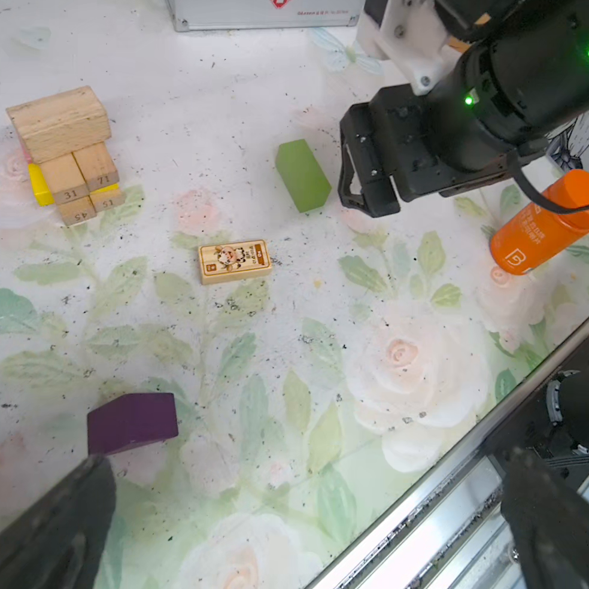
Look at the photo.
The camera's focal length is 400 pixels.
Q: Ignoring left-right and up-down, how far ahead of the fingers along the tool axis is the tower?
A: 10.2 inches
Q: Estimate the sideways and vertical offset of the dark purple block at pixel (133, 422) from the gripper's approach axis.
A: left by 4.5 inches, down by 4.9 inches
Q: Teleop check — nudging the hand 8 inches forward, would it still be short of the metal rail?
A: no
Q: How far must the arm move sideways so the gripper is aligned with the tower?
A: left by 7.5 inches
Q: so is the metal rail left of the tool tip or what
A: no
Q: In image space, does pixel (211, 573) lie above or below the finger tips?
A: below
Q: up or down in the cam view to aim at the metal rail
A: down
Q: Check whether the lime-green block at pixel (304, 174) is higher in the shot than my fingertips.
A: yes
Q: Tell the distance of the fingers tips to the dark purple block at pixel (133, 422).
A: 8.4 inches
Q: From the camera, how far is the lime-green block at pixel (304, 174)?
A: 15.5 inches
